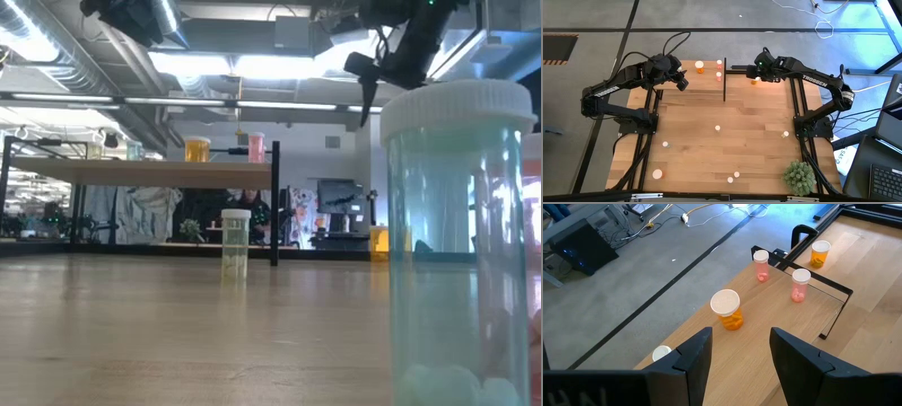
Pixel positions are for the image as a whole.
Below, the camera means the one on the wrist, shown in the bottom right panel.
How far are you from the orange bottle at (x=727, y=309)? Measure from the fingertips. Use cm. Return JSON. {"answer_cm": 16.5}
